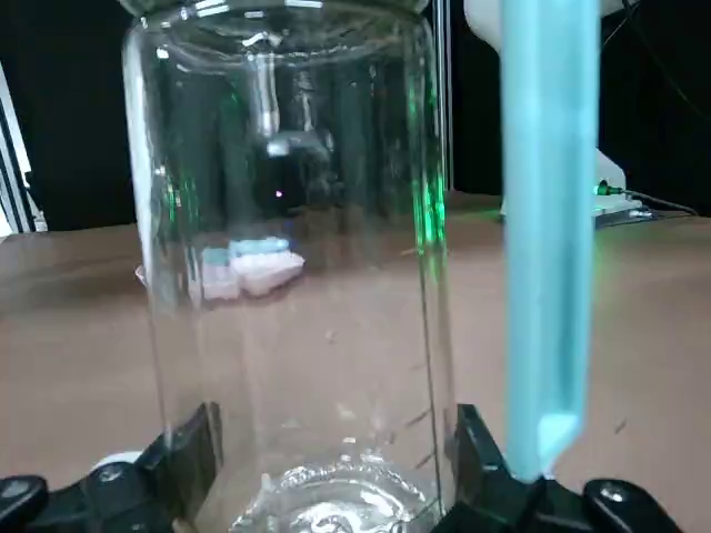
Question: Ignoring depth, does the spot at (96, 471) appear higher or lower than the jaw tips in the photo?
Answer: In the photo, the spot at (96, 471) appears lower than the jaw tips.

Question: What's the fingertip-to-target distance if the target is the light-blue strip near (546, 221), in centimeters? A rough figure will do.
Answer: It's 10 centimeters.

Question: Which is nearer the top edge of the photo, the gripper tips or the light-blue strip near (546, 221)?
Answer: The light-blue strip near (546, 221) is closer to the top edge than the gripper tips.

